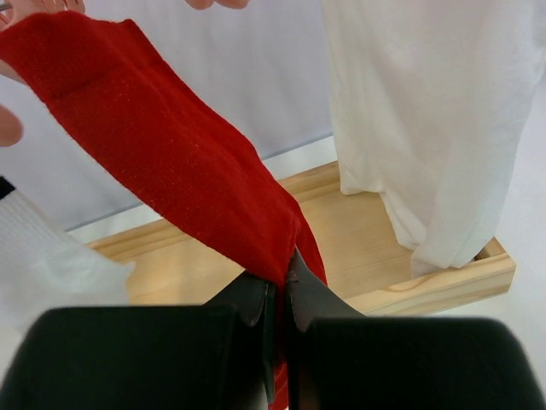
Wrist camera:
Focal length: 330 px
pixel <15, 161> depth - 59.5cm
pixel <353, 92> depth value - 35.8cm
front-most of pixel <39, 119>, pixel <323, 383> - pixel <323, 383>
pixel <475, 70> distance to camera - 18.7cm
depth at pixel <133, 108> - 9.0cm
real distance pixel <475, 70> to pixel <353, 92> - 18.0cm
